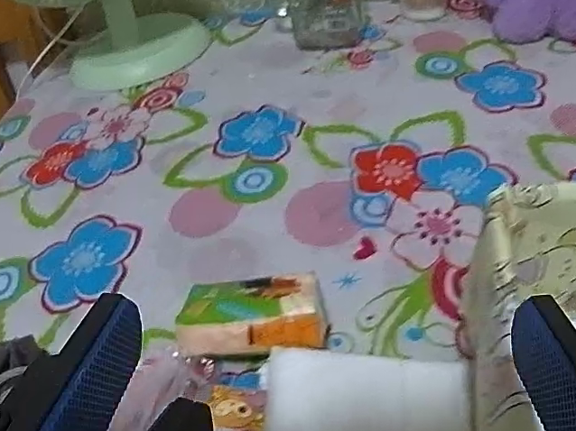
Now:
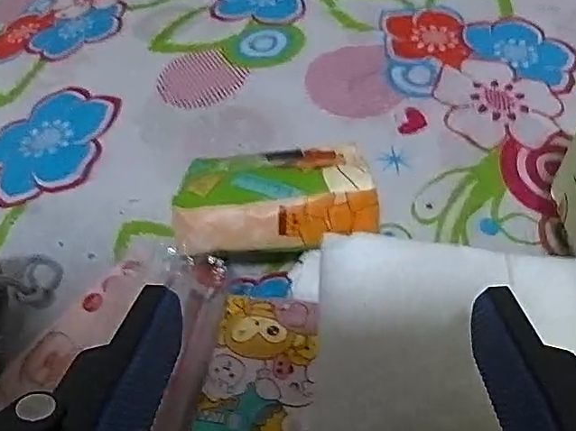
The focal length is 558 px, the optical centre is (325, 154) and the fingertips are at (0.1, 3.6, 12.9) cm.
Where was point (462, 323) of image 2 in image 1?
[362, 407]
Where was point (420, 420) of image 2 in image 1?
out of view
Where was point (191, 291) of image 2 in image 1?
[190, 380]
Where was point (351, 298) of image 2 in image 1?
[285, 391]
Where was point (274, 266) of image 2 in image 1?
[252, 363]
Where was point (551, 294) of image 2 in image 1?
[433, 390]
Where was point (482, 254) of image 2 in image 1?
[384, 362]
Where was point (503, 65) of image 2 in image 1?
[446, 194]
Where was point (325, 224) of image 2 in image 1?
[281, 337]
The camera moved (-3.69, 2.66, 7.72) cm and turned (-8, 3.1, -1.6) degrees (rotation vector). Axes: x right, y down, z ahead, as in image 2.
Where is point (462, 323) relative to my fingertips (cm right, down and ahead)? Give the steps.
In image 1: (362, 407)
Lens distortion: noticeable, but triangulation still works here
Without the rotation = (362, 407) rotated by (8, -3.1, 1.6) degrees = (325, 318)
Disparity in x = 325 - 462 = -137 px
Pixels from centre = 325 - 325 = 0 px
Depth = (focal length * move right - pixels from centre * move ahead) / disparity = (558 * (-3.69) - 0 * 7.72) / (-137) = (-2059.02 - 0) / (-137) = -2059.02 / (-137) = 15.0 cm
Right of the camera: about 3.9 cm
Down from the camera: about 4.8 cm
Offset = (right, down, depth) - fingertips = (3.9, 4.8, 15.0) - (0.1, 3.6, 12.9) = (3.8, 1.2, 2.1) cm
Between the fingers? no
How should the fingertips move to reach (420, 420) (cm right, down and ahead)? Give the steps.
In image 1: out of view, so can't triangulate
Estimated depth: about 13.0 cm
Right of the camera: about 2.4 cm
Down from the camera: about 6.8 cm
Offset = (right, down, depth) - fingertips = (2.4, 6.8, 13.0) - (0.1, 3.6, 12.9) = (2.3, 3.2, 0.1) cm
Between the fingers? no
